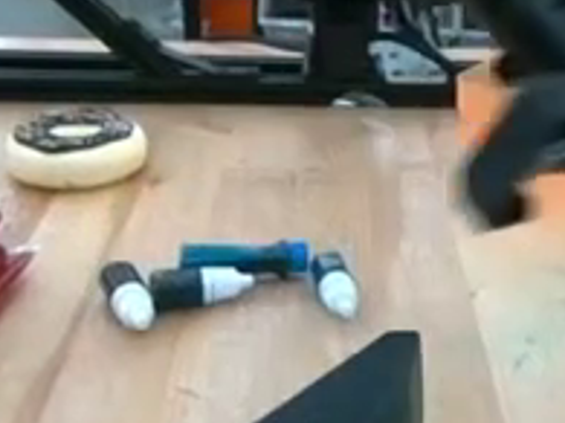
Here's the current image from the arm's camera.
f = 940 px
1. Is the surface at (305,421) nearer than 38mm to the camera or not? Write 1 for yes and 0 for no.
0
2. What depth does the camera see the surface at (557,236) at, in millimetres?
About 540mm
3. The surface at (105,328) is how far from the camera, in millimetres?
About 466mm
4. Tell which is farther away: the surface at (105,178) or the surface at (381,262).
The surface at (105,178)
